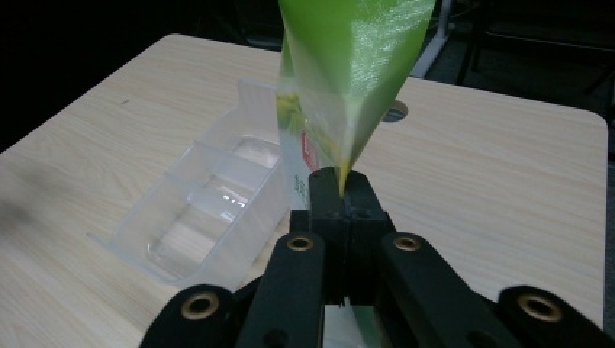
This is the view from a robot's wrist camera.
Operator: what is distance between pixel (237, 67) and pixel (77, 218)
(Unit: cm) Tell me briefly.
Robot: The segment joining pixel (237, 67) and pixel (77, 218) has a length of 34.5 cm.
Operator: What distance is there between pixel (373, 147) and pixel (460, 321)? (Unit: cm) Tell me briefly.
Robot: The segment joining pixel (373, 147) and pixel (460, 321) has a length of 36.6 cm.
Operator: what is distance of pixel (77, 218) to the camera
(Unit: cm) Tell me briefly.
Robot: In this image, the depth of pixel (77, 218) is roughly 40.7 cm.
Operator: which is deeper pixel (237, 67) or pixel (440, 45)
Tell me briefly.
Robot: For pixel (237, 67) versus pixel (440, 45), the deeper object is pixel (440, 45).
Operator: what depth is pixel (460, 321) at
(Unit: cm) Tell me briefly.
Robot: The z-distance from the camera to pixel (460, 321) is 5.0 cm.
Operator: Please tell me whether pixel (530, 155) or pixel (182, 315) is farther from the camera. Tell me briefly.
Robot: Between pixel (182, 315) and pixel (530, 155), the one that lies farther from the camera is pixel (530, 155).
